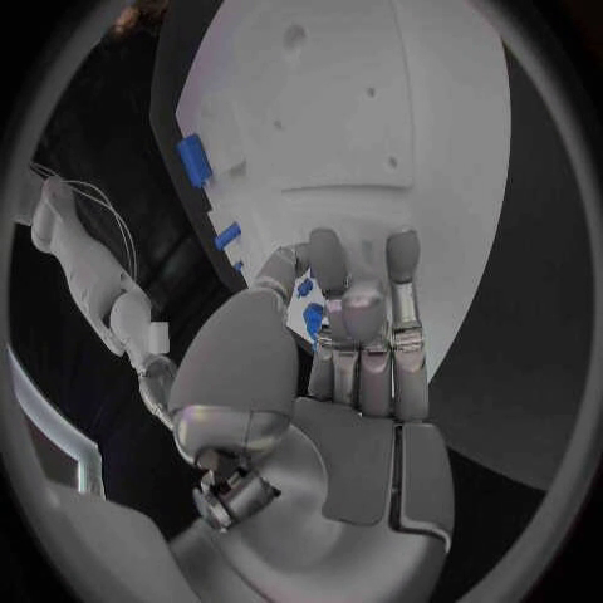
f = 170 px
**I'd like the distance from the camera to pixel (186,187).
Options: 1.5 in | 3.1 in | 6.4 in | 13.2 in**
13.2 in

**I want to know how far pixel (313,220) is from the camera.
Options: 10.8 in | 2.5 in | 5.2 in**
5.2 in

**Would you say pixel (175,253) or pixel (437,407) is farther from the camera?
Options: pixel (437,407) | pixel (175,253)**
pixel (175,253)

**Tell me how far into the scene pixel (298,135) sits, measured from the camera.
Options: 1.3 in | 0.8 in | 3.6 in | 2.1 in**
3.6 in

